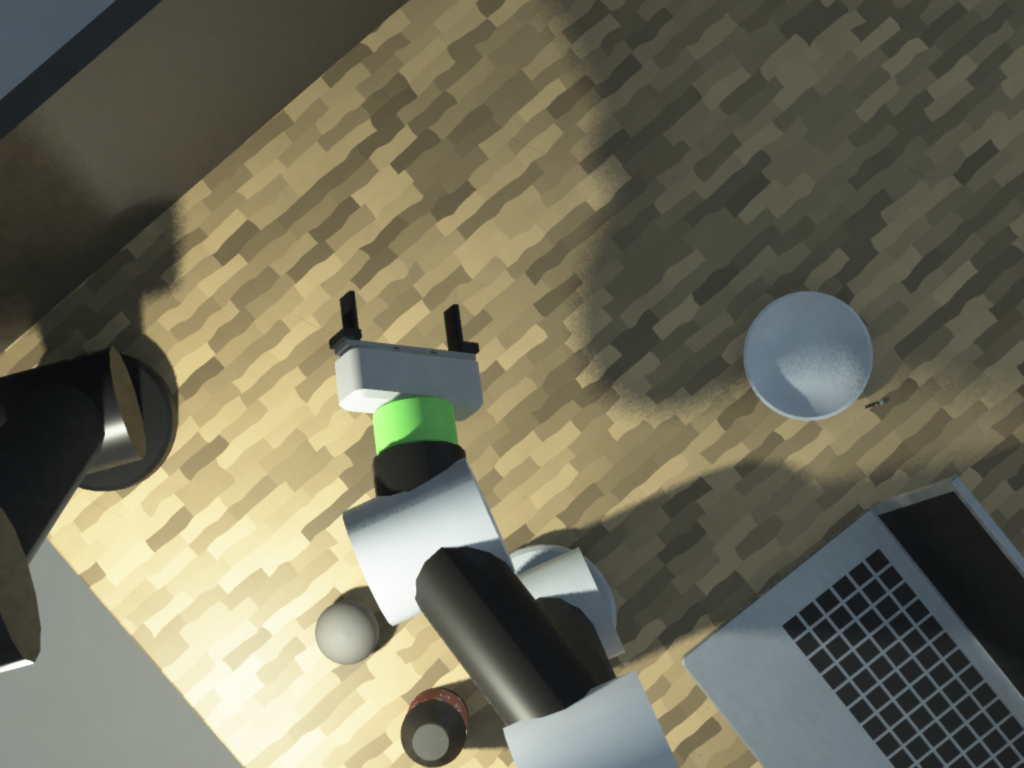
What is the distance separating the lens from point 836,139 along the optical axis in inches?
76.86

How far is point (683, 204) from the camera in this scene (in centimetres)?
195.1

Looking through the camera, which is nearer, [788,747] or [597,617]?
[597,617]

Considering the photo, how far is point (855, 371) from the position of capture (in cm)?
193.4

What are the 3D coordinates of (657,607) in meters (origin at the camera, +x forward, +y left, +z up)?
(1.941, -0.131, -0.201)

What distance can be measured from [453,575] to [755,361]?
438 mm

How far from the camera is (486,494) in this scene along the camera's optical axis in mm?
1945

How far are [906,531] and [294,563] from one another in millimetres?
545

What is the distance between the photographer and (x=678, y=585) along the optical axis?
1942 mm

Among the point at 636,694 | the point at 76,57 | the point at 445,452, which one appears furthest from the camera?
the point at 445,452

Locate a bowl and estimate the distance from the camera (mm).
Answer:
[808,356], 1943 mm

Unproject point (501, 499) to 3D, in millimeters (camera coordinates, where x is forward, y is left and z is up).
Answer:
(1945, 9, -104)

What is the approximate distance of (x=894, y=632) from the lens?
192.7 centimetres

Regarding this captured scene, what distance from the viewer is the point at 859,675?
192.5 centimetres

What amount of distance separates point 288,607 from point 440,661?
0.145 metres

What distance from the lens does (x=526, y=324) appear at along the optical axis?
1949 mm

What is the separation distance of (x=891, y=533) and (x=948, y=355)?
0.557 feet

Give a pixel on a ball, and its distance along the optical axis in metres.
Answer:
(347, 632), 1.885 metres

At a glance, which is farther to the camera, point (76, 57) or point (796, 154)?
point (796, 154)
